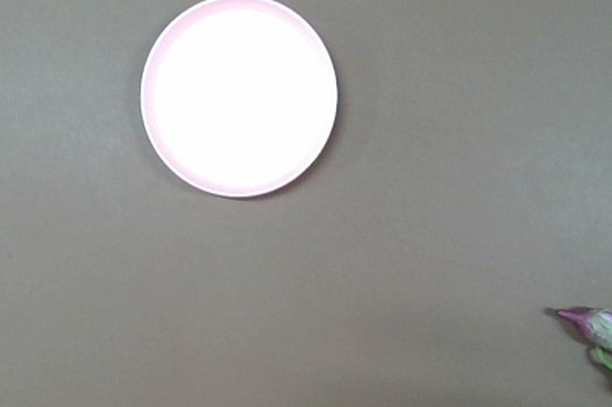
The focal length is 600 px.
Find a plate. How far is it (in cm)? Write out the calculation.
Pixel: (240, 85)
Edges: (168, 166), (309, 25)
Size in pixels = sqrt((309 - 168)**2 + (166 - 25)**2) = 199 px
True size ~ 19.9 cm
Distance from the camera = focal length * true size / size in pixels = 600 * 19.9 / 199 = 60.0 cm
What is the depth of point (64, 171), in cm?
64.6
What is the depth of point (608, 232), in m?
0.628
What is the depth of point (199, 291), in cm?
65.6
